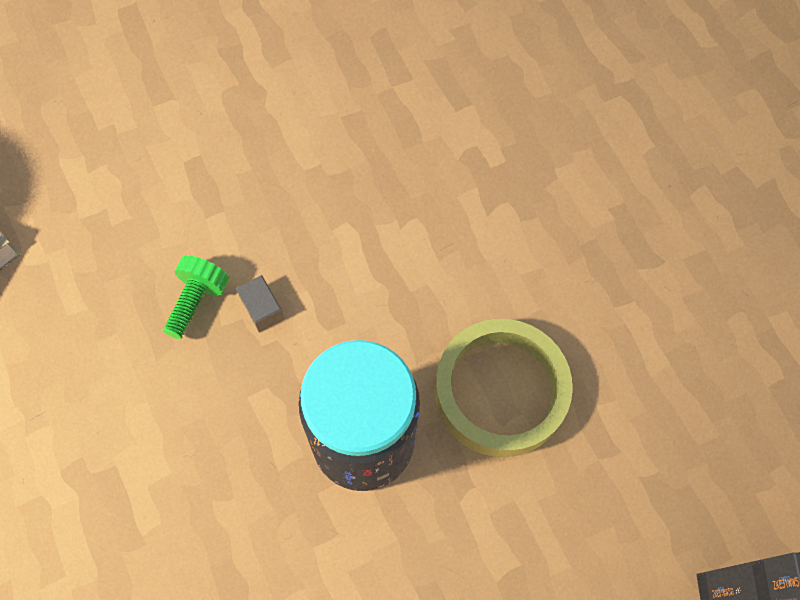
130 cm: is the block near column 260, row 303 farther than that from the camera? -> Nope
100 cm: is the jar near column 360, row 414 farther than that from the camera? -> Nope
30 cm: is the spot at column 423, row 462 farther than that from the camera? -> Yep
40 cm: is the bolt near column 193, row 291 farther than that from the camera? -> Yep
